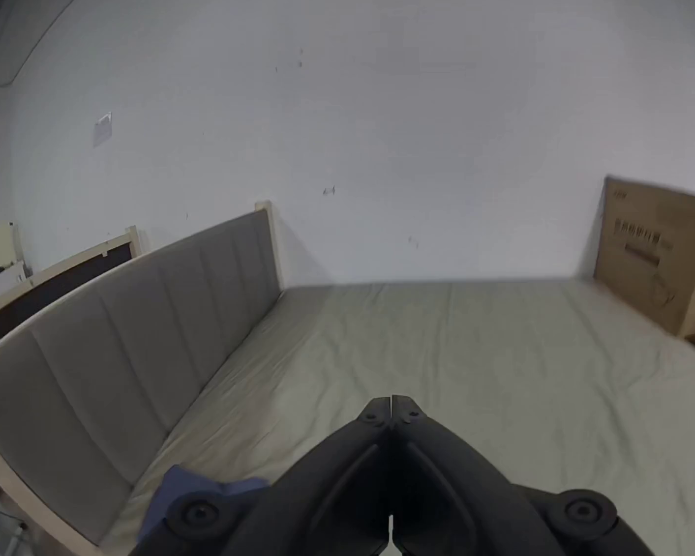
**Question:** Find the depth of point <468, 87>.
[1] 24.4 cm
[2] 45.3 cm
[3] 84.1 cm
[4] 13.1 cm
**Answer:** [3] 84.1 cm

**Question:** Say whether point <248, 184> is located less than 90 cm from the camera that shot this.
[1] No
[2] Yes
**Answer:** [1] No

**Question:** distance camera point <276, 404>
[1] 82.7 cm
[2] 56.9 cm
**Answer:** [2] 56.9 cm

